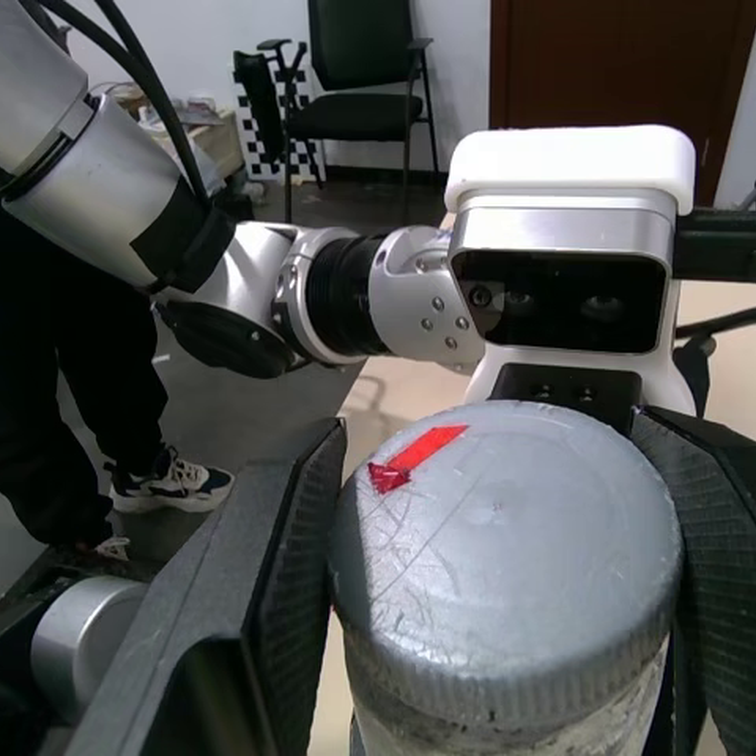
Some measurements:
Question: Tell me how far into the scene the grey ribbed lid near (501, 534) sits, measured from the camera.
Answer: about 7.6 centimeters

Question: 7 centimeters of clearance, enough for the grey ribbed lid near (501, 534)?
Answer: yep

